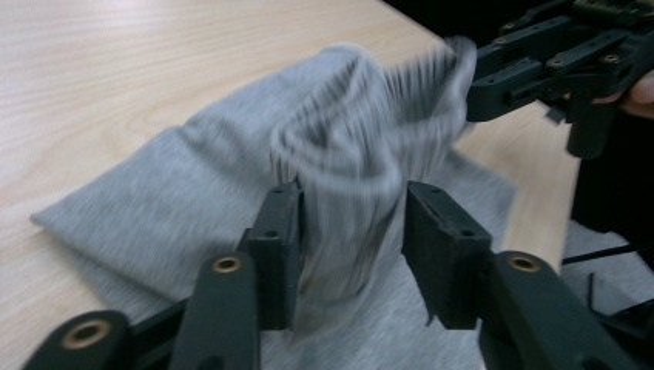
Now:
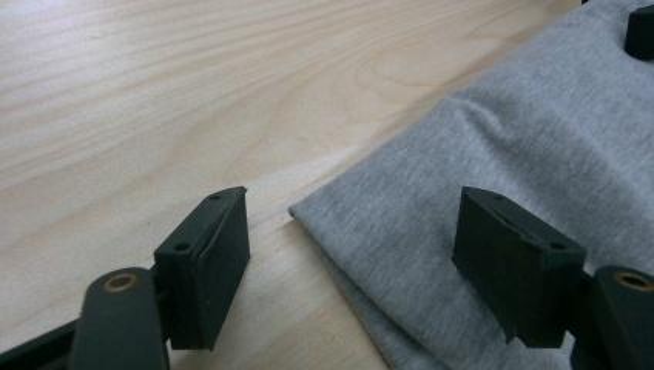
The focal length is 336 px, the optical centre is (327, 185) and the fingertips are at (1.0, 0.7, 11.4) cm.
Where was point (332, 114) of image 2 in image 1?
[100, 153]
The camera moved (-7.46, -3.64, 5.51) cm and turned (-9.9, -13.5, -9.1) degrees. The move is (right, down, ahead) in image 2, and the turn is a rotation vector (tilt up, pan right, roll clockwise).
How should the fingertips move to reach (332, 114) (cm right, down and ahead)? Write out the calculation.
Match in image 1: (100, 153)
Lens distortion: small
Without the rotation = (100, 153) rotated by (9.9, 13.5, 9.1) degrees = (206, 73)
Disparity in x = 206 - 332 = -126 px
Pixels from centre = 206 - 327 = -121 px
Depth = (focal length * move right - pixels from centre * move ahead) / disparity = (336 * (-7.46) - (-121) * 5.51) / (-126) = (-2506.56 - (-666.71)) / (-126) = -1839.85 / (-126) = 14.6 cm
Right of the camera = (x - centre x) * depth / focal length = (332 - 327) * 14.6 / 336 = 0.2 cm
Down from the camera = (y - centre y) * depth / focal length = (114 - 185) * 14.6 / 336 = -3.1 cm
Offset = (right, down, depth) - fingertips = (0.2, -3.1, 14.6) - (1.0, 0.7, 11.4) = (-0.8, -3.8, 3.2) cm
Is that point where the fingertips would close? no
